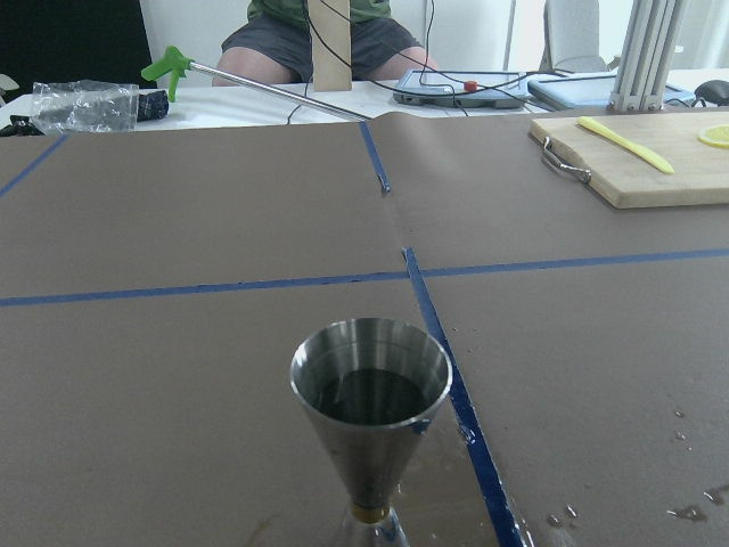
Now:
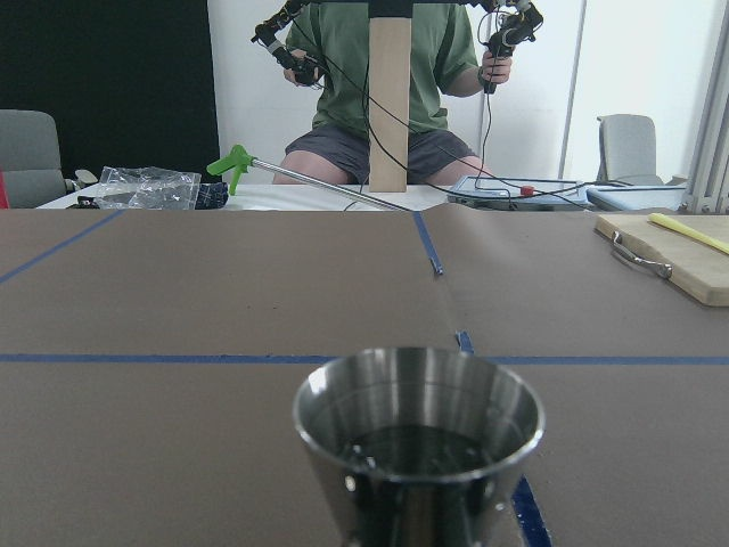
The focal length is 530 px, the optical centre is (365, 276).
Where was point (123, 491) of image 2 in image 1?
[139, 409]
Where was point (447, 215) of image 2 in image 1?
[392, 127]
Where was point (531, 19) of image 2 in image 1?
out of view
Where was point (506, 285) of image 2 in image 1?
[446, 198]
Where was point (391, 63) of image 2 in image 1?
out of view
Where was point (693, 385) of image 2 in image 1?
[595, 283]
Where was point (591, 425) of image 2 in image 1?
[511, 323]
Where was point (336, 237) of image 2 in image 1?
[287, 156]
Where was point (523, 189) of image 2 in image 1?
[466, 85]
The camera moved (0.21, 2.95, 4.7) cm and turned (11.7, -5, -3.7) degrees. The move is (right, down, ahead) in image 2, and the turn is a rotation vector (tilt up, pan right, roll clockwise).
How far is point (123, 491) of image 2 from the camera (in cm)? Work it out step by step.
In image 1: (139, 409)
Lens distortion: small
With the camera's turn undone = (139, 409) rotated by (-11.7, 5, 3.7) degrees = (166, 510)
Shift in x = 166 − 123 = 43 px
Pixels from centre = 166 − 365 = -199 px
Depth = (focal length × move right − pixels from centre × move ahead) / shift = (530 × 0.21 − (-199) × 4.7) / 43 = (111.3 − (-935.3)) / 43 = 1046.6 / 43 = 24.3 cm
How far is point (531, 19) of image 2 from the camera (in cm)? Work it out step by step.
In image 1: out of view, so can't triangulate
Estimated depth ≈ 122.6 cm
